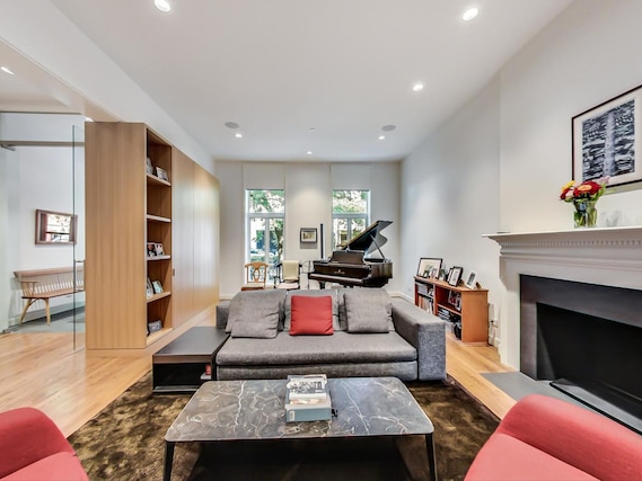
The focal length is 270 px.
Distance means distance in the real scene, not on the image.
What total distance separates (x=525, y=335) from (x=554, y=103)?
7.36ft

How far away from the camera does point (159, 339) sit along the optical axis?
3481 mm

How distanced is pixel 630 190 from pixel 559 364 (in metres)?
1.68

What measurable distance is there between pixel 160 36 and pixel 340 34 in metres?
1.73

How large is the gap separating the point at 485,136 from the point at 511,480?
3.72 metres

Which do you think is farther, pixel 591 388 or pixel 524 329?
pixel 524 329

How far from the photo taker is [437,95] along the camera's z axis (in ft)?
12.3

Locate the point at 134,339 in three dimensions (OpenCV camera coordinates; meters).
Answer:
(-2.19, 1.17, 3.15)

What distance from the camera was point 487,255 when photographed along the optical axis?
361cm

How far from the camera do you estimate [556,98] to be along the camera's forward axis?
255 centimetres

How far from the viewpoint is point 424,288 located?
194 inches

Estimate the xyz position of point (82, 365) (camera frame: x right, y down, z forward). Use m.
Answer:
(-2.61, 1.37, 2.92)

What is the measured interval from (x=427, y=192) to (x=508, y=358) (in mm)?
3284

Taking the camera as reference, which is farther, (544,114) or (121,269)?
(121,269)

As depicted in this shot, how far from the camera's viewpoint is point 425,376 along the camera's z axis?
254cm

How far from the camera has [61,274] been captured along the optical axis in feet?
15.8

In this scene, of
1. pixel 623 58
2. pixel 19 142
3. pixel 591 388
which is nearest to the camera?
pixel 623 58

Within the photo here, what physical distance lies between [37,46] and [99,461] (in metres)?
3.08

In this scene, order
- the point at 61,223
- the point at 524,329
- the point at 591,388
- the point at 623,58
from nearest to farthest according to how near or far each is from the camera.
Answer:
the point at 623,58 < the point at 591,388 < the point at 524,329 < the point at 61,223

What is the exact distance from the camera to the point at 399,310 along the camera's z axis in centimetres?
293

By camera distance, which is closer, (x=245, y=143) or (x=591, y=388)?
(x=591, y=388)

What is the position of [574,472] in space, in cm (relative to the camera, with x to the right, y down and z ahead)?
(99, 91, 110)

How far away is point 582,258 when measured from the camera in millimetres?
2263
